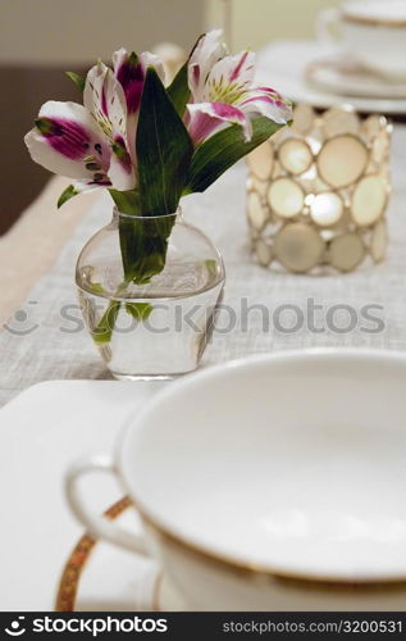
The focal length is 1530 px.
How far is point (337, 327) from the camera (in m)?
0.81
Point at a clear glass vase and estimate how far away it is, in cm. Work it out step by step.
Location: (150, 294)
Endpoints: (146, 217), (153, 377)
Size in the image = sqrt((153 - 146)^2 + (377 - 217)^2) = 160 px
Physical size: about 7.5 cm
Distance from the camera = focal length * physical size / size in the image = 1530 * 7.5 / 160 = 71.7 cm
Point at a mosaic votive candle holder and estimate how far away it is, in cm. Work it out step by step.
Location: (320, 192)
Endpoints: (290, 269), (354, 110)
Size in the image = sqrt((354 - 290)^2 + (269 - 110)^2) = 171 px
Physical size: about 9.8 cm
Distance from the camera = focal length * physical size / size in the image = 1530 * 9.8 / 171 = 87.7 cm
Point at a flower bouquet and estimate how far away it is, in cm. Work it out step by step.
Location: (151, 185)
Endpoints: (123, 377), (203, 36)
Size in the image = sqrt((203 - 123)^2 + (377 - 36)^2) = 350 px
Physical size: about 15.7 cm
Distance from the camera = focal length * physical size / size in the image = 1530 * 15.7 / 350 = 68.6 cm
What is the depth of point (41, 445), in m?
0.65
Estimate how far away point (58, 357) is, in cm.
77.1
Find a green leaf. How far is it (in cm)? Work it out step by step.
Location: (160, 150)
Endpoints: (151, 67), (164, 213)
Size in the image = sqrt((164 - 151)^2 + (213 - 67)^2) = 147 px
Physical size: about 6.5 cm
Distance from the camera = focal length * physical size / size in the image = 1530 * 6.5 / 147 = 67.7 cm
